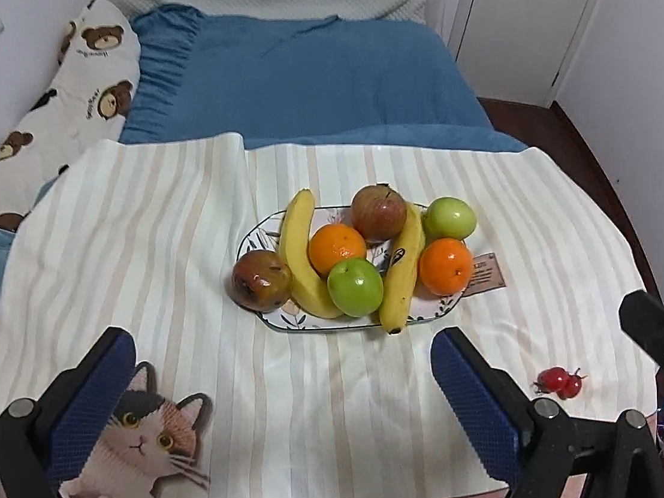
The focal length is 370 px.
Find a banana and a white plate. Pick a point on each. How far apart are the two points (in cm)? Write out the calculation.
Banana: at (310, 291), depth ≈ 36.9 cm
White plate: at (426, 307), depth ≈ 36.5 cm
Offset across the image ≈ 12.8 cm
Depth offset = 36.9 - 36.5 = 0.4 cm
Total distance = sqrt(offset across the image^2 + depth offset^2) = sqrt(12.8^2 + 0.4^2) = 12.8 cm
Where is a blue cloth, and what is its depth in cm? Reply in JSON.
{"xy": [250, 77], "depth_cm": 111.6}
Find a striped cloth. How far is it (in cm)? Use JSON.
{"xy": [326, 426], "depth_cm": 30.4}
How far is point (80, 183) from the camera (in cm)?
45.8
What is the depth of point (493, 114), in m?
1.761
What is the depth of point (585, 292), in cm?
32.1
